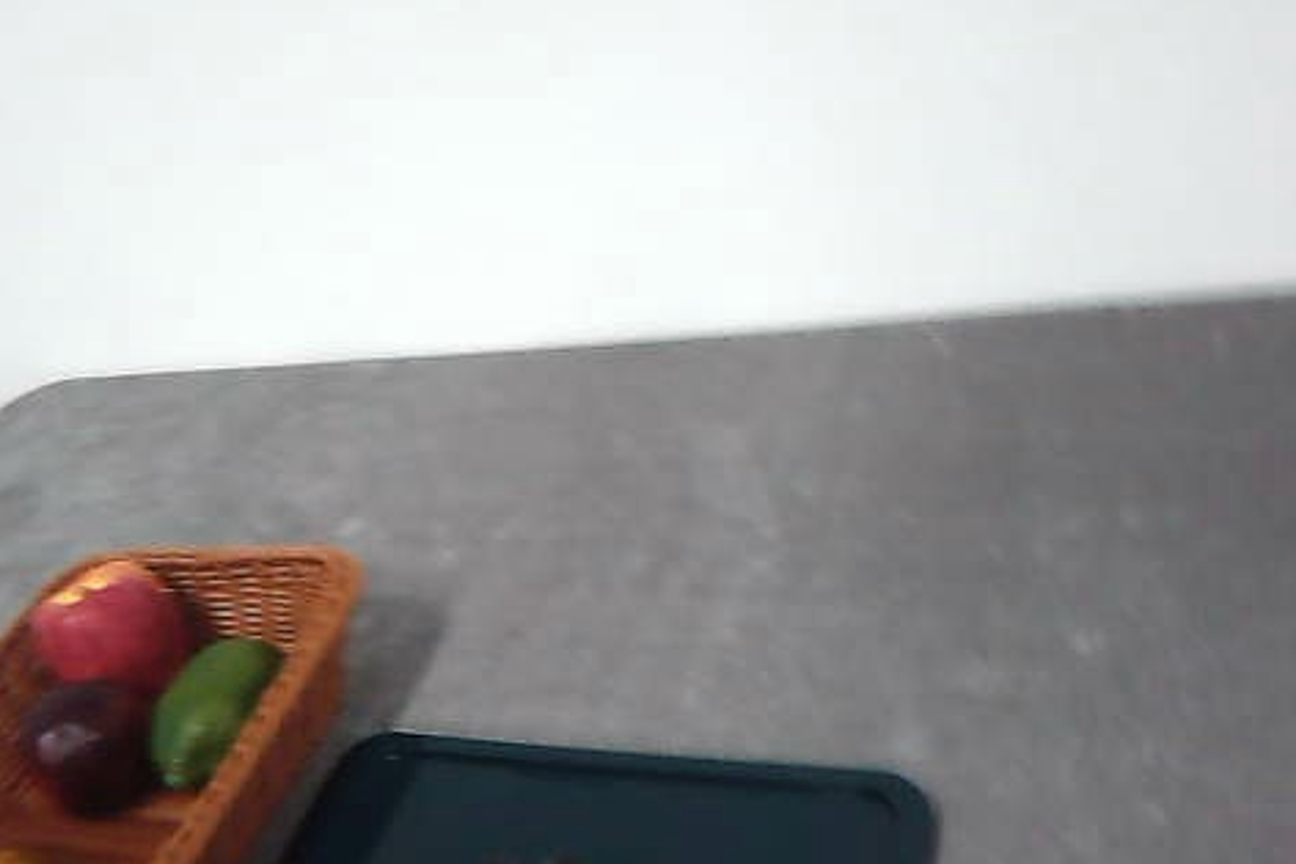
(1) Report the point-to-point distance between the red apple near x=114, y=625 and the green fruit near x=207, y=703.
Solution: approx 0.083 m
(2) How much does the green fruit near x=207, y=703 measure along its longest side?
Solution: close to 0.073 m
